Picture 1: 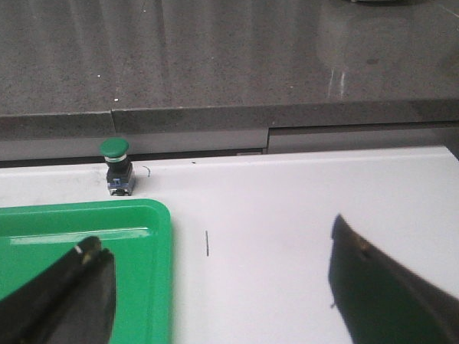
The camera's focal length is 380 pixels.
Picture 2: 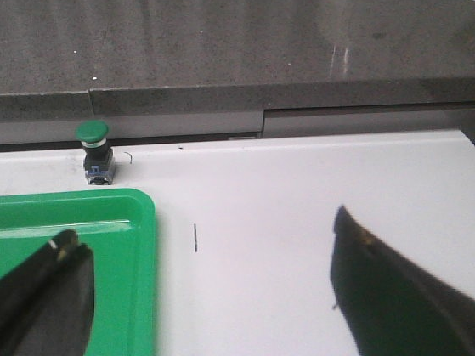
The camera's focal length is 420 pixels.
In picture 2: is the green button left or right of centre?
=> left
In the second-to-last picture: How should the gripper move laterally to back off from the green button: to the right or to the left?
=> right
